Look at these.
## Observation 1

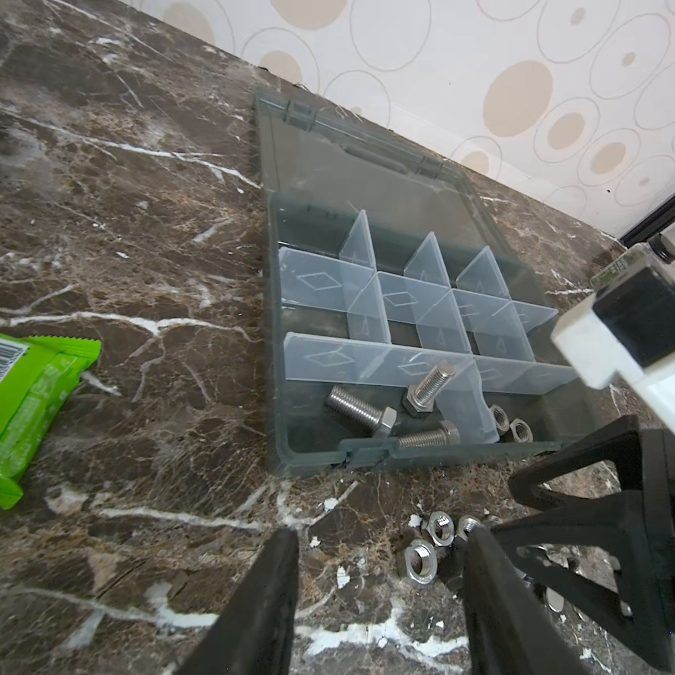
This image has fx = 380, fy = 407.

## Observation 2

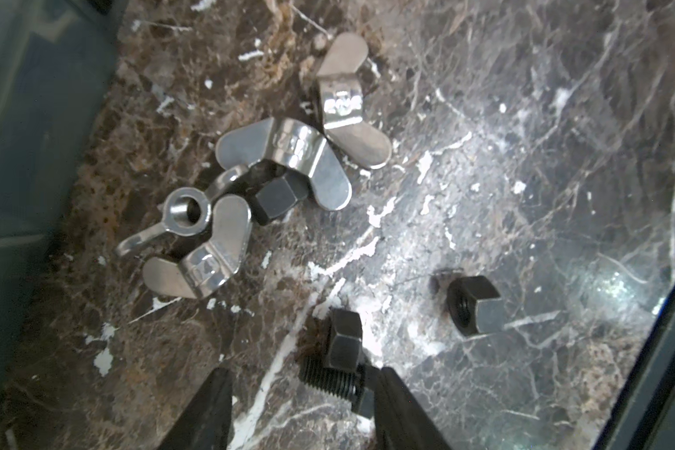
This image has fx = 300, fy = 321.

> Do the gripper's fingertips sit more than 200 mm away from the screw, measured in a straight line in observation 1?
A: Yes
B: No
B
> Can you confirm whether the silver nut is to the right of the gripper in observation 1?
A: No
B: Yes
B
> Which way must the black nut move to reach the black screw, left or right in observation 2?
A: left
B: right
A
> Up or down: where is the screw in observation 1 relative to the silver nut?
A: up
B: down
A
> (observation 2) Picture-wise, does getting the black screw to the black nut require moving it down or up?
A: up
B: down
A
